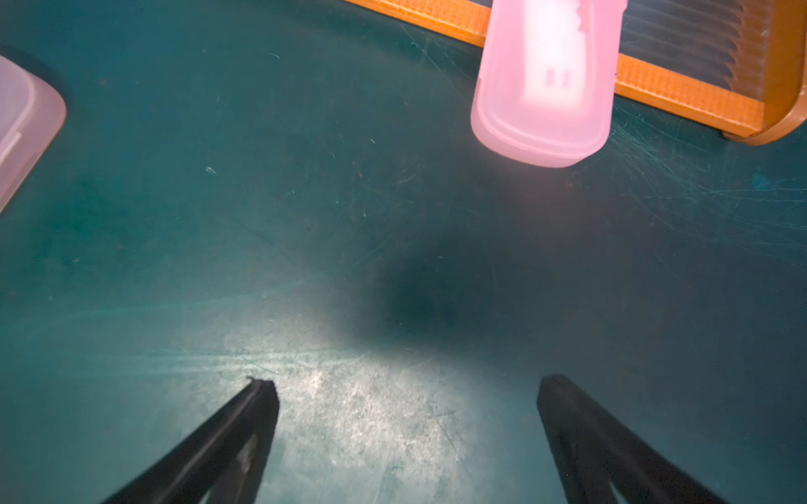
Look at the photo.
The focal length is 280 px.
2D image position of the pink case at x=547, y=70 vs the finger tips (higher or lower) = higher
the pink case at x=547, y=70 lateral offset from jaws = right by 8 cm
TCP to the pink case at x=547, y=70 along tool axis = 12 cm
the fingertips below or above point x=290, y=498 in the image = above
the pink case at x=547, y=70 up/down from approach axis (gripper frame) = up by 10 cm
